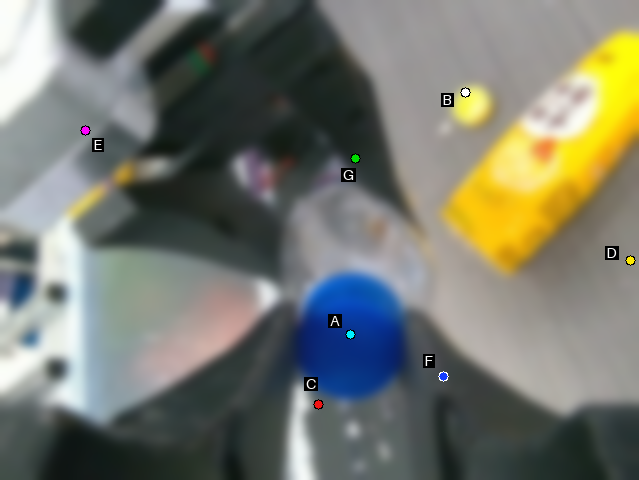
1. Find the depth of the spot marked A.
It's roughly 13.7 cm from the lens.
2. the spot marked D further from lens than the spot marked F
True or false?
true
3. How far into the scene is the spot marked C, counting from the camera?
47.1 cm or so.
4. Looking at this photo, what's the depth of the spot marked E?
About 10.1 cm.
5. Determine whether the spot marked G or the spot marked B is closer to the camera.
The spot marked G is nearer.
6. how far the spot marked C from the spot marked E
Roughly 40.8 cm.
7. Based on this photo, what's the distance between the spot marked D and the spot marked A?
roughly 28.3 cm
